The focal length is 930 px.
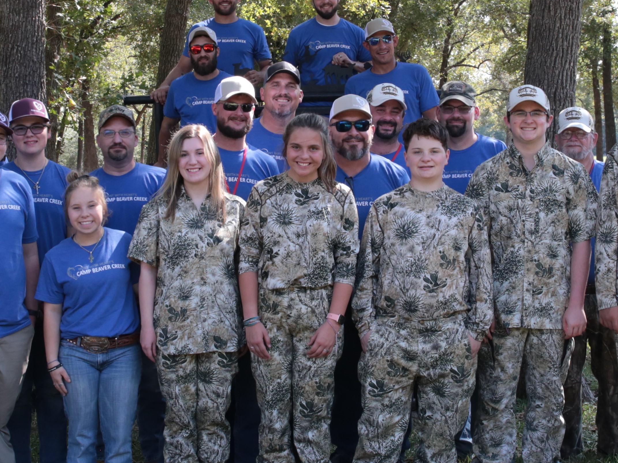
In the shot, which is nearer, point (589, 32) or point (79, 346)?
point (79, 346)

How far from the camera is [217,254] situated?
526cm

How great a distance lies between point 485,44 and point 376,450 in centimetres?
3250

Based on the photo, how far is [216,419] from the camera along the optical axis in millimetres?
5316

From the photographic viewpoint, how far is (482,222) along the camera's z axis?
540 cm

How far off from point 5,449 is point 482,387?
114 inches

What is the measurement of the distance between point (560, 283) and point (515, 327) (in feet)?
1.22

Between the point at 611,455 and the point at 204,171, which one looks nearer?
the point at 204,171

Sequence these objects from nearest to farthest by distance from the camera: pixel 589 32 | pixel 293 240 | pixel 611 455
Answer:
pixel 293 240
pixel 611 455
pixel 589 32

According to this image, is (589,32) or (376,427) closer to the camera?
(376,427)

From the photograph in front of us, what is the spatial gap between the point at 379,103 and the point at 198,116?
1912 mm

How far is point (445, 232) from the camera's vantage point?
5216 mm

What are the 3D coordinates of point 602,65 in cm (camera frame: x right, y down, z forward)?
(1068, -606, 3418)

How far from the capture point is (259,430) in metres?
5.67

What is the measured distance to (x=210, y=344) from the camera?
520cm

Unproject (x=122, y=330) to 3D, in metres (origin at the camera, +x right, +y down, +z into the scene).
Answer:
(-1.08, 0.57, 5.34)

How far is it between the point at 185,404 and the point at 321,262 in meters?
1.13

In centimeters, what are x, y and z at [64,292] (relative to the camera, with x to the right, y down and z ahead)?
(-143, 36, 536)

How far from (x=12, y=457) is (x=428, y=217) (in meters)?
2.90

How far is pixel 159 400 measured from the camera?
6.04 meters

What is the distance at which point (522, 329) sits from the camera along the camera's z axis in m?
5.47

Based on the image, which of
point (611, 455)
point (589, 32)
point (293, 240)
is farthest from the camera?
point (589, 32)

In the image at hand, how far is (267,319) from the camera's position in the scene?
5.23 metres
